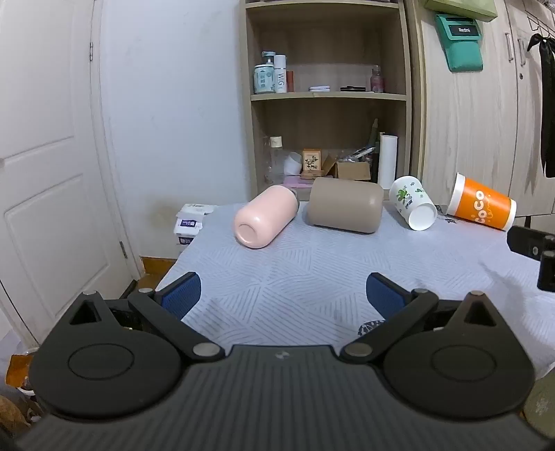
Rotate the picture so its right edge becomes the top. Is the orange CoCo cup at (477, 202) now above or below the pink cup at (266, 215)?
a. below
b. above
b
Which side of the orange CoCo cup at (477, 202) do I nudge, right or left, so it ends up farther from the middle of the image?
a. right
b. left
b
